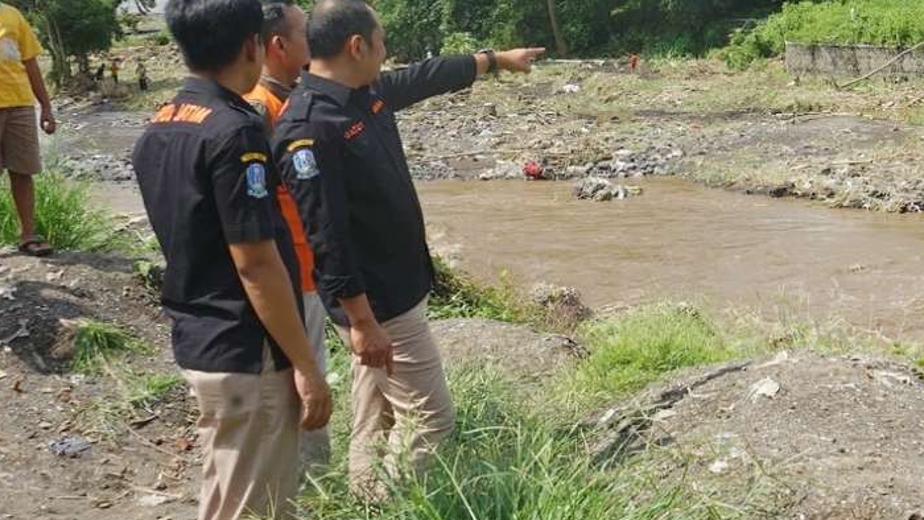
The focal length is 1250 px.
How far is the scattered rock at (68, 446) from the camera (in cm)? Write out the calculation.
Edge pixels: (48, 445), (92, 445)
True size ≈ 19.5 cm
Apparent size = 92 - 48 = 44 px
Distance from the camera = focal length * true size / apparent size = 1250 * 19.5 / 44 = 554.0 cm
